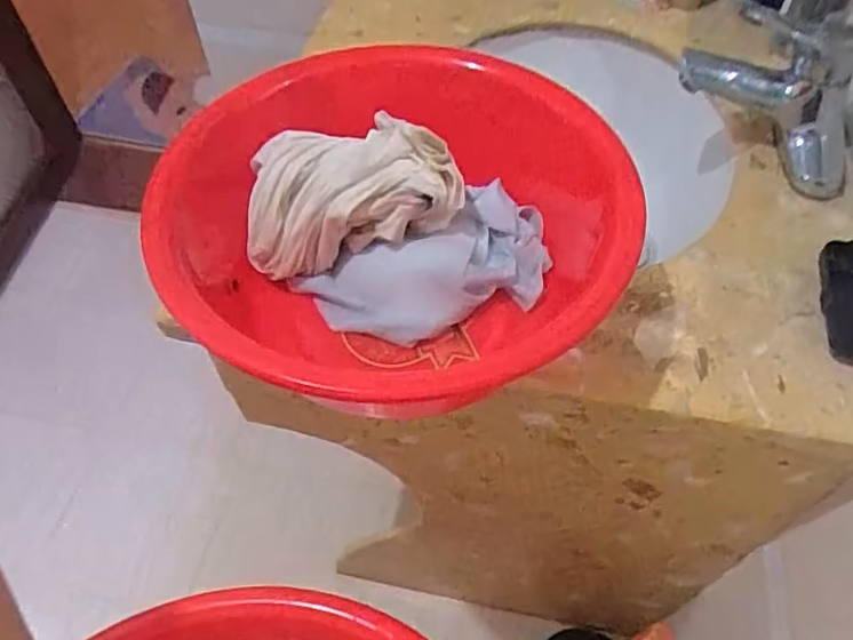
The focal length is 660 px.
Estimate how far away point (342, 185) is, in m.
0.472
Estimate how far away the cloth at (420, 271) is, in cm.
51.1
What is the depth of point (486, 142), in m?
0.420
